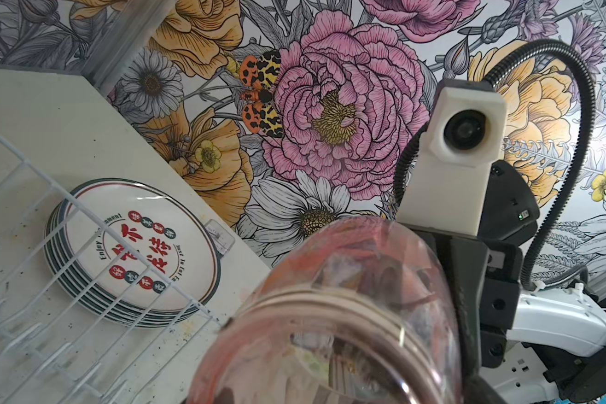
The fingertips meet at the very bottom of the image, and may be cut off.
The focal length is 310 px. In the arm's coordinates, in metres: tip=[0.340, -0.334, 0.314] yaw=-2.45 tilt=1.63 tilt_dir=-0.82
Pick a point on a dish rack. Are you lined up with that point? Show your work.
Dish rack: at (43, 386)
Going straight down, the gripper lands: below the image
Error right in the image ~ -0.071 m
Error up in the image ~ 0.140 m
Image right, in the arm's axes = (cos(yaw), sin(yaw)) = (cos(-2.45), sin(-2.45)) = (-0.770, -0.638)
Image up, in the arm's axes = (-sin(yaw), cos(yaw)) = (0.638, -0.770)
Move = error right * image right + error up * image up = -0.071 * (-0.770, -0.638) + 0.140 * (0.638, -0.770) = (0.144, -0.063) m
Target = tip + move = (0.340, -0.334) + (0.144, -0.063) = (0.484, -0.397) m
Length of the move = sqrt(0.144**2 + (-0.063)**2) = 0.157 m
Lined up (within 0.02 m)? 0.157 >= 0.02, so no
